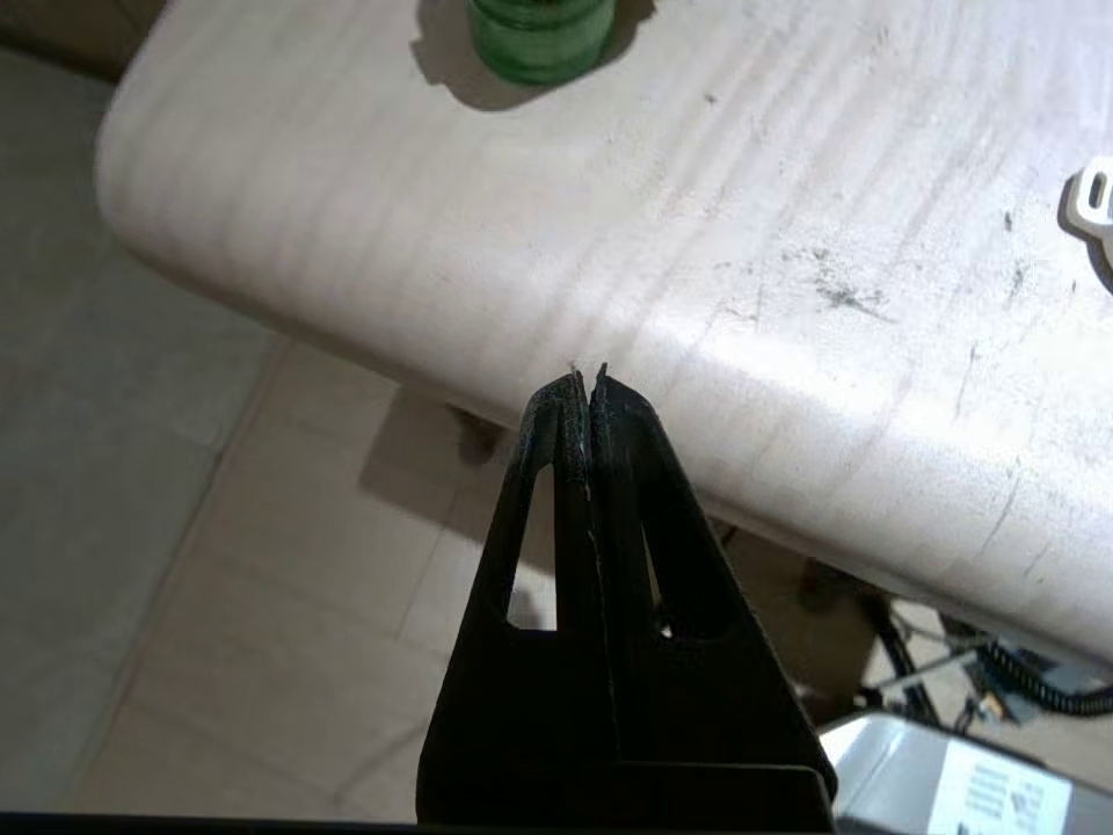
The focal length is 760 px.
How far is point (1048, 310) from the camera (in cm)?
20.8
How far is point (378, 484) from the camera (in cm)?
100.8
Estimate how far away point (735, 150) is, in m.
0.226
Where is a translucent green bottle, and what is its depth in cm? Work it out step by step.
Location: (537, 36)
Endpoints: (474, 42), (604, 42)
Size in the image = 604 − 474 = 130 px
Actual size ≈ 3.9 cm
Distance from the camera = focal length × actual size ÷ size in the image = 760 × 3.9 ÷ 130 = 22.8 cm
